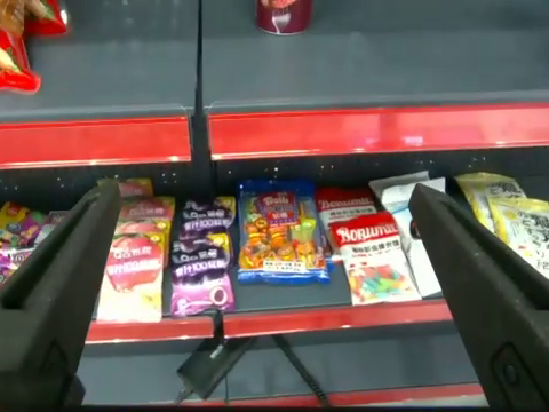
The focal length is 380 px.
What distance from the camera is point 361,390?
0.893 m

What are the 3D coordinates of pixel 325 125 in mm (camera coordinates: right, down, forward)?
(43, -69, 326)

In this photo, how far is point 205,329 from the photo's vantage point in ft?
1.947

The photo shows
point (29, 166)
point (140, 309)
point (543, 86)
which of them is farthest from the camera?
point (140, 309)

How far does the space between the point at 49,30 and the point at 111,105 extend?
189 millimetres

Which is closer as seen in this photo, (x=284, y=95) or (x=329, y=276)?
(x=284, y=95)

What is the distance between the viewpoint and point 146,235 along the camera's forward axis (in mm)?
640

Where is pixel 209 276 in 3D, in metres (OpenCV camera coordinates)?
(-0.109, 0.119, 0.616)

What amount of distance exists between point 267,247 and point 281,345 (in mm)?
396

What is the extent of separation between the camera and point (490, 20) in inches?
18.13

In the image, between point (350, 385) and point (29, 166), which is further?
point (350, 385)

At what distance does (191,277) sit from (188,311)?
60 millimetres

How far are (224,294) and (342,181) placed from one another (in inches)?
13.93

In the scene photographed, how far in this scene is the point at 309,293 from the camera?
624 millimetres

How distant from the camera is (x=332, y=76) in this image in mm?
355

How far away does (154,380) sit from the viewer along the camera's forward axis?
87.8 centimetres

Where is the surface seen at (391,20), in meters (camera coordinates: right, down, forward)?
(0.137, -0.218, 0.454)

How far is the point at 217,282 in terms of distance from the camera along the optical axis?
24.06 inches

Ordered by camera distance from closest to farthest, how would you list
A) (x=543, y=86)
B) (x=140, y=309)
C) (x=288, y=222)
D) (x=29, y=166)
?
(x=29, y=166)
(x=543, y=86)
(x=140, y=309)
(x=288, y=222)

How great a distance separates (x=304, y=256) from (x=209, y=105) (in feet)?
1.265

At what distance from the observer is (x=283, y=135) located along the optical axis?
325 millimetres

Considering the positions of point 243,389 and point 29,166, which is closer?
point 29,166

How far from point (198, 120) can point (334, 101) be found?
119 mm
